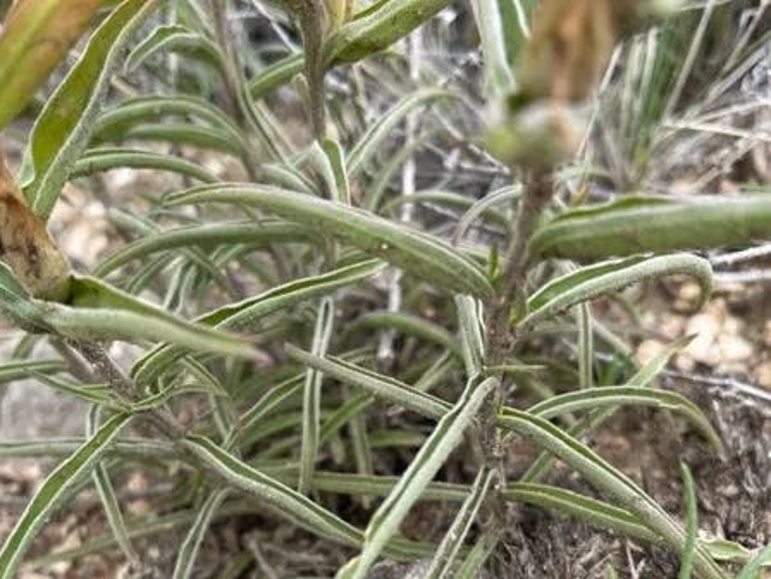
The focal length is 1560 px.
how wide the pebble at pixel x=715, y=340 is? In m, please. 0.013 m
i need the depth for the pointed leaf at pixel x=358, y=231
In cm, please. 21.2 cm
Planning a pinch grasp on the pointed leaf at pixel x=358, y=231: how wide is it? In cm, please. 0.5 cm
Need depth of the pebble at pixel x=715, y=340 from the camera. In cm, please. 31.2 cm
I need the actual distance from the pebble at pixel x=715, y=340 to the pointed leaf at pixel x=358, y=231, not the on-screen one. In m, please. 0.124 m
